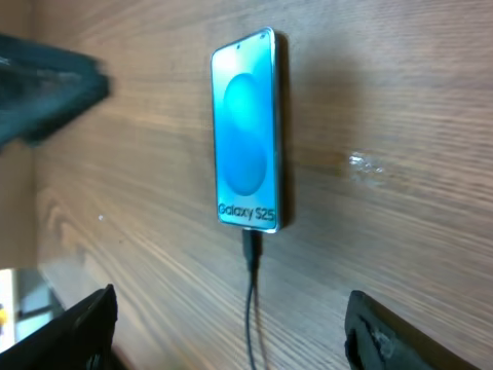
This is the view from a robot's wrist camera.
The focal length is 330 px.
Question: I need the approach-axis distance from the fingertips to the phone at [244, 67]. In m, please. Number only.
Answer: 0.192

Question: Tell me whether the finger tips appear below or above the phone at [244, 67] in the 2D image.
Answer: below

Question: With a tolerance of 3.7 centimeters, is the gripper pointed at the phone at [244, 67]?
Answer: nope

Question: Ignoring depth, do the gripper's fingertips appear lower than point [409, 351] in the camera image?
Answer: nope

